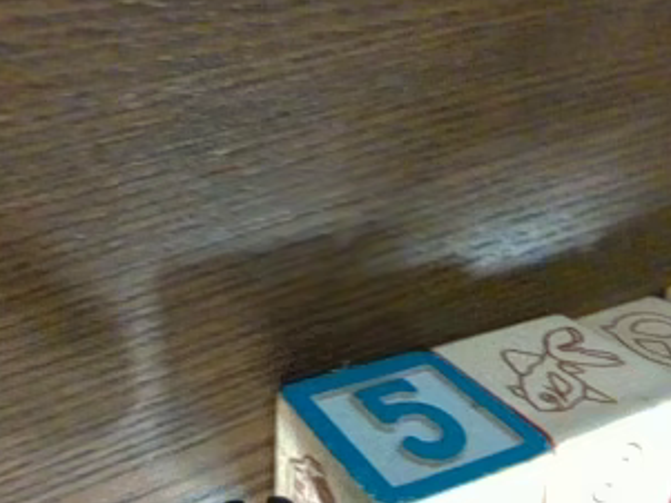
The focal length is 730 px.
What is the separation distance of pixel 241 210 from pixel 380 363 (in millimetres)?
38

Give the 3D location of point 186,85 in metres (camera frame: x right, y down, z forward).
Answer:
(-0.019, -0.021, 0.090)

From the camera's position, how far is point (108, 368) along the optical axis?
0.097 m

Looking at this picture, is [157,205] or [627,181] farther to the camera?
[627,181]

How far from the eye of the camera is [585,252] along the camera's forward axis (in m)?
0.141

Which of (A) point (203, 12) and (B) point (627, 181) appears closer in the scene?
(A) point (203, 12)

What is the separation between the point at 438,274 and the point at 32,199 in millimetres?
67

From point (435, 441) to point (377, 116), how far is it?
0.047 meters

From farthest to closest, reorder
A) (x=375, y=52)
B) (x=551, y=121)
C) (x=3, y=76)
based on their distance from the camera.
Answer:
(x=551, y=121) > (x=375, y=52) > (x=3, y=76)

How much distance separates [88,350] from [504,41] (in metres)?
0.076

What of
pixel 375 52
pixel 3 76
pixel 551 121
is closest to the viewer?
pixel 3 76

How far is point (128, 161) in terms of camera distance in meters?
0.089

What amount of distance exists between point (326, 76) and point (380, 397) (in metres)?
0.049

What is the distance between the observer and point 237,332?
0.349 feet

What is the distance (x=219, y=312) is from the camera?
10.3cm

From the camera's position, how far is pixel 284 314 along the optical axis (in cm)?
11.0

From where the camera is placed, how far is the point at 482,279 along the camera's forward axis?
12.9 centimetres

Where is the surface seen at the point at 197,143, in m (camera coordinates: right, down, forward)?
(-0.018, -0.014, 0.093)

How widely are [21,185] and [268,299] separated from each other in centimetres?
3.9

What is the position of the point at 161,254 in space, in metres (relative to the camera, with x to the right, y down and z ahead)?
(-0.023, 0.000, 0.095)

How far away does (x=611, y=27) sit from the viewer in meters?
0.124

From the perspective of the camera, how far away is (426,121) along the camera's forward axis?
111mm

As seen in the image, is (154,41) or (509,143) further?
(509,143)
